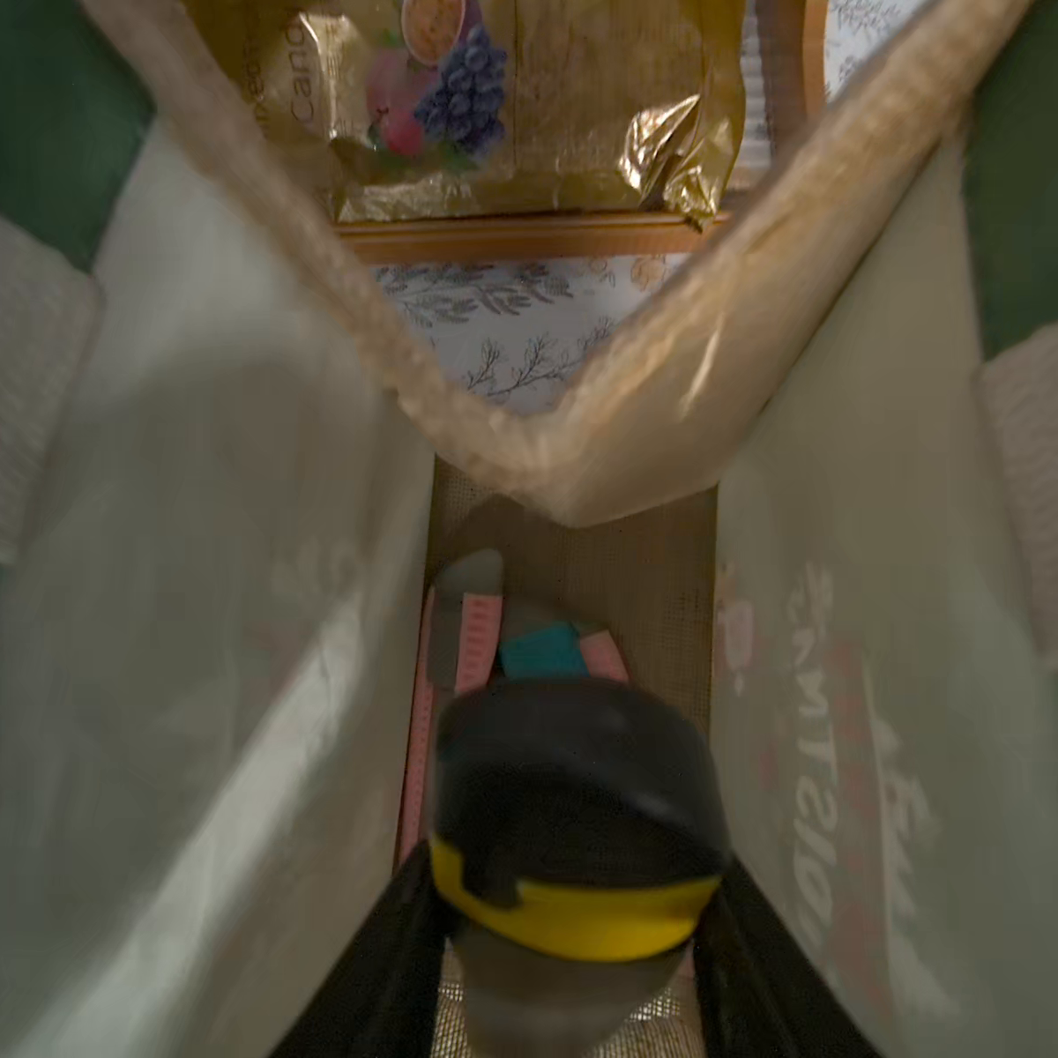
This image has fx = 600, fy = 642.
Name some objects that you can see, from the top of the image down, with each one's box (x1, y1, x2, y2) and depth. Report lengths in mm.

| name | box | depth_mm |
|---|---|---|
| gold foil snack package | [186, 0, 745, 222] | 258 |
| brown wooden tray | [336, 0, 827, 264] | 281 |
| pink plastic object | [396, 589, 503, 863] | 257 |

